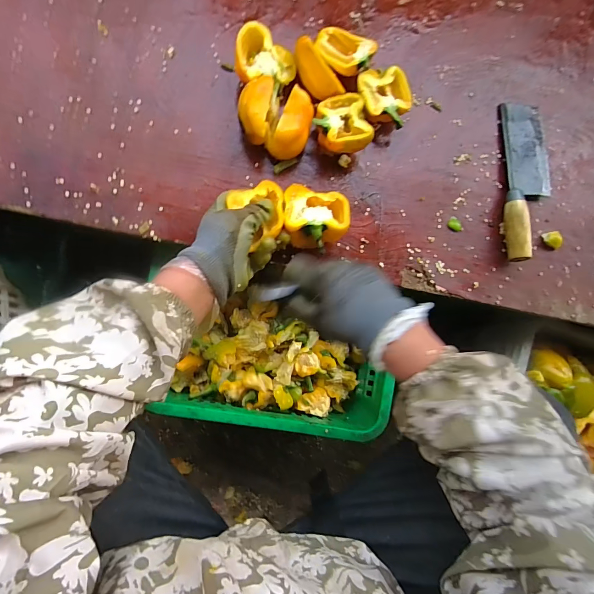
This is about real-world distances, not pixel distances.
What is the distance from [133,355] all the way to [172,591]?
169 mm

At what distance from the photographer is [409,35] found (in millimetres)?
501

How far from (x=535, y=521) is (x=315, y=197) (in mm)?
362

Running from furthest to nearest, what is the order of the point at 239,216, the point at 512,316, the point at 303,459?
the point at 303,459 → the point at 512,316 → the point at 239,216

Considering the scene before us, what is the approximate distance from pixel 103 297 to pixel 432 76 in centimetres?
50.5

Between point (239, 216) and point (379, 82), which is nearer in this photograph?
point (239, 216)

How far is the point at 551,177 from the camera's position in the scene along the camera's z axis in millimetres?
500

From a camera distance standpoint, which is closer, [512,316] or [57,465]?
[57,465]

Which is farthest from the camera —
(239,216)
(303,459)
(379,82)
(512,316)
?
(303,459)

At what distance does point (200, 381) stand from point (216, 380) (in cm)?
6.5

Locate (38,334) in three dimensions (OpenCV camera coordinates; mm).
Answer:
(-188, 28, 244)

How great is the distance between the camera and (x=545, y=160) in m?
0.502

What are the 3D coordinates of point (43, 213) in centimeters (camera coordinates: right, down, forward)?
(-29.8, -9.5, 40.5)

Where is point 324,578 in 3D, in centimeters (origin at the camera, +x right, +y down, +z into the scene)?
(2.2, 23.3, 26.3)

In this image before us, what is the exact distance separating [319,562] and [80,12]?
66.2 cm

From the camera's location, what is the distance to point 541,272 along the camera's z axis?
48.5 centimetres

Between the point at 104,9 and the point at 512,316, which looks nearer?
the point at 104,9

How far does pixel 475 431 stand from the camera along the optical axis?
271mm

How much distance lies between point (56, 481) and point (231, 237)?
23.0cm

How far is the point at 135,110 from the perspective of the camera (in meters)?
0.439

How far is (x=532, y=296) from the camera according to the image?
48.0 cm

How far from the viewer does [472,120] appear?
1.631 feet

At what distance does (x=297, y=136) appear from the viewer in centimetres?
41.5
